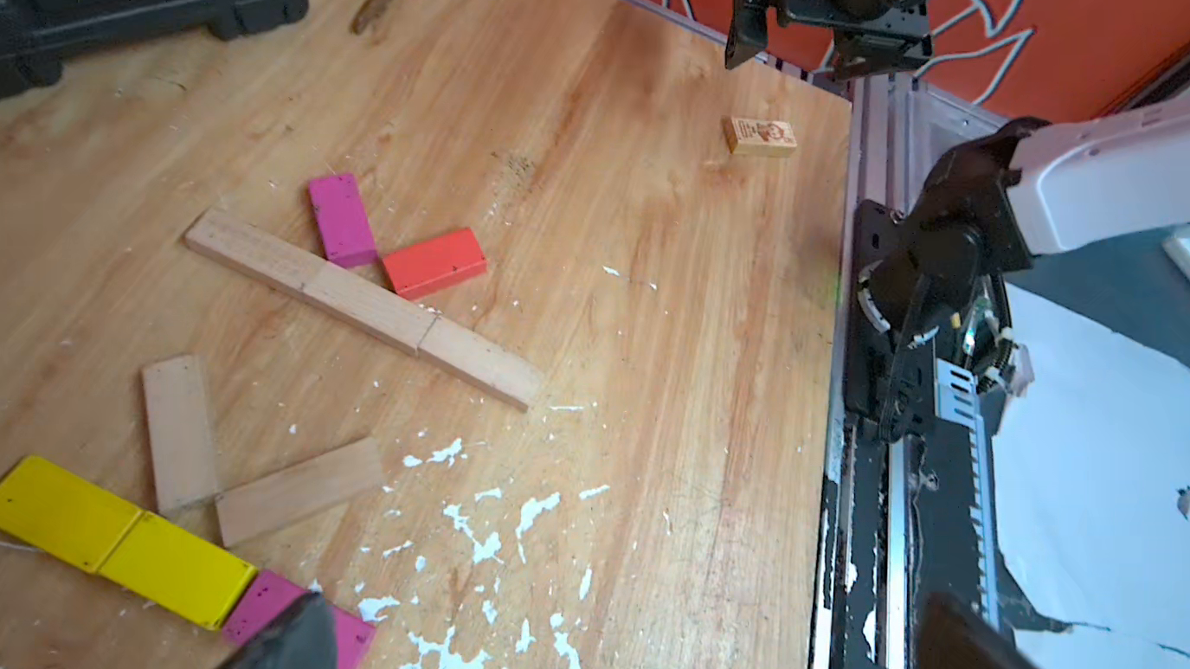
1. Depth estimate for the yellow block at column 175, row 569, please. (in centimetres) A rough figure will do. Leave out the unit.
27
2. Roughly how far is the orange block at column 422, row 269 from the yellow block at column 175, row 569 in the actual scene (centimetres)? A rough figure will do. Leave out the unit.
19
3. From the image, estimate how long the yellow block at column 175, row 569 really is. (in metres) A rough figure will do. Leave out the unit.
0.06
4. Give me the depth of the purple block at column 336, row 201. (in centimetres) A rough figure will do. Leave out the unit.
38
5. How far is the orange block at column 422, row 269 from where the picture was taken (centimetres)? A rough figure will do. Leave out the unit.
38
